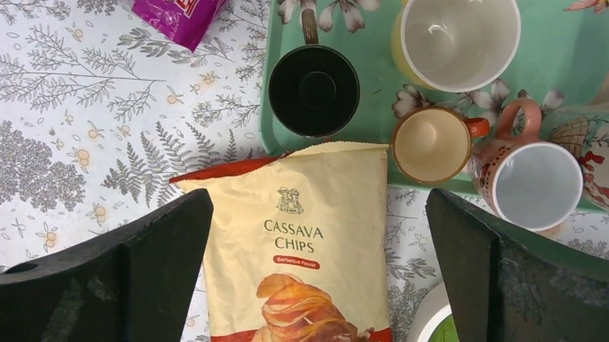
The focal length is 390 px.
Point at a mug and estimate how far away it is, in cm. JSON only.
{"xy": [527, 170], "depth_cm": 32.3}
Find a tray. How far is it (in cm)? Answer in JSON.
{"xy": [574, 41], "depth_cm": 35.4}
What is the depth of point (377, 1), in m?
0.35
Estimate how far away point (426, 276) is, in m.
0.40
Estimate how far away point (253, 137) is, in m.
0.38
